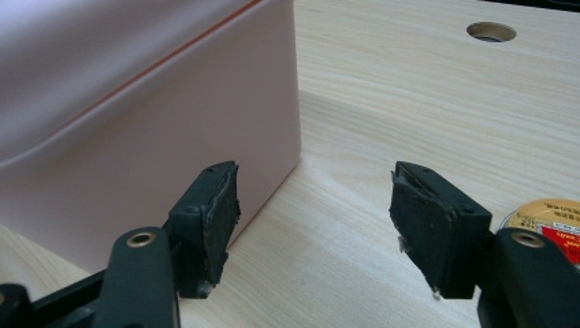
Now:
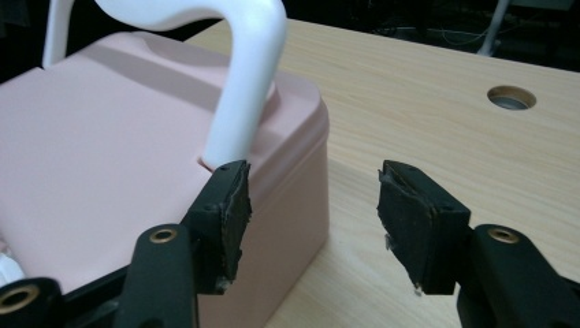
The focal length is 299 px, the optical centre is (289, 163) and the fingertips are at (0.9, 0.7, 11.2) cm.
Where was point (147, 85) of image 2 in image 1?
out of view
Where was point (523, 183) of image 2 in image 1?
[507, 104]
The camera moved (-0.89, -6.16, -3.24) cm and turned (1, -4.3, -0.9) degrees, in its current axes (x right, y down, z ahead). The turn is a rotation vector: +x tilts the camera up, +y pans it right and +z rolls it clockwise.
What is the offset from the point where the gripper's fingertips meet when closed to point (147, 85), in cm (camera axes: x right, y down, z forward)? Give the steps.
Same point in image 1: out of view, so can't triangulate
Depth by eye ≈ 20.3 cm
Right of the camera ≈ -9.8 cm
Down from the camera ≈ -5.4 cm
From the fingertips = (right, down, depth) − fingertips = (-9.8, -5.4, 20.3) − (0.9, 0.7, 11.2) = (-10.7, -6.1, 9.1) cm
Between the fingers? no
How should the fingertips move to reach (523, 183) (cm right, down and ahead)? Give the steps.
Same point in image 1: (507, 104)
Lens distortion: small
Without the rotation = (507, 104) rotated by (-1, 4.3, 0.9) degrees = (544, 110)
Parallax in y = 110 − 183 = -73 px
Pixels from centre = 110 − 163 = -53 px
Depth = (focal length × move down − pixels from centre × move ahead) ÷ parallax = (299 × (-6.16) − (-53) × (-3.24)) ÷ (-73) = (-1841.84 − 171.72) ÷ (-73) = -2013.56 ÷ (-73) = 27.6 cm
Right of the camera ≈ 21.9 cm
Down from the camera ≈ 1.9 cm
From the fingertips = (right, down, depth) − fingertips = (21.9, 1.9, 27.6) − (0.9, 0.7, 11.2) = (21.0, 1.2, 16.4) cm
Between the fingers? no
